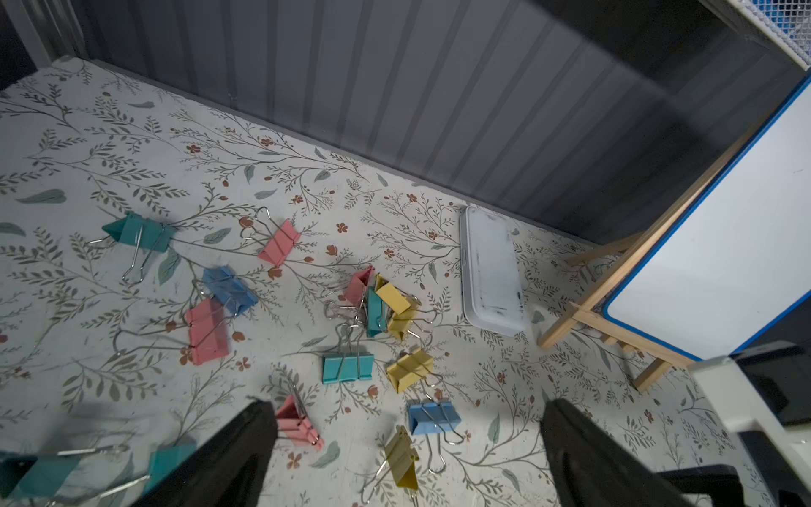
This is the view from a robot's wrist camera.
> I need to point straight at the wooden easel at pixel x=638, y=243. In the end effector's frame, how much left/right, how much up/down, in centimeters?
28.5cm right and 6.0cm down.
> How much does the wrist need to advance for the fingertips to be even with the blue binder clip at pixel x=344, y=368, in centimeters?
14.8cm.
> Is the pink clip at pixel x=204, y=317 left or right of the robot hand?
Left.
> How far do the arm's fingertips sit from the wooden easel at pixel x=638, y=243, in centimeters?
38.5cm.
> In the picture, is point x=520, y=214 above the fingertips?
Yes.
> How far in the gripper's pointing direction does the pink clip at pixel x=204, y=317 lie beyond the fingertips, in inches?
5.8in.
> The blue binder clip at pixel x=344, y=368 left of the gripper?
Yes.
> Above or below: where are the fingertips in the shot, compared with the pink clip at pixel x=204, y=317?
Below.
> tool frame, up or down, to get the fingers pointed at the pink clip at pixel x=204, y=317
Down.
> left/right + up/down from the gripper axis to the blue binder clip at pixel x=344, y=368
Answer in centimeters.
6.2cm left and 14.3cm down.
